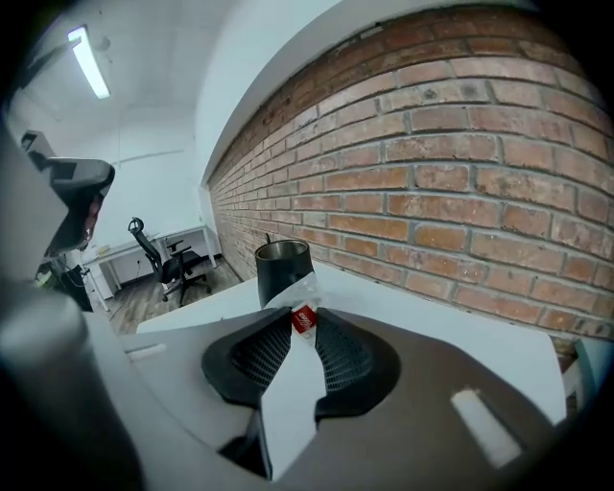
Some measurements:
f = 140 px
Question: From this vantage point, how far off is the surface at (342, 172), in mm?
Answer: The depth is 337 mm.

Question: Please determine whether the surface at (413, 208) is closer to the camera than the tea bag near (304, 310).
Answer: Nope

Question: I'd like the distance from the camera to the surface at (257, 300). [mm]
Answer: That's 321 mm.

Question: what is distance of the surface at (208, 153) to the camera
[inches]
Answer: Around 36.5 in.

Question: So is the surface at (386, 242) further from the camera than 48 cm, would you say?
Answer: Nope

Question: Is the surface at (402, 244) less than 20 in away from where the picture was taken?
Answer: Yep

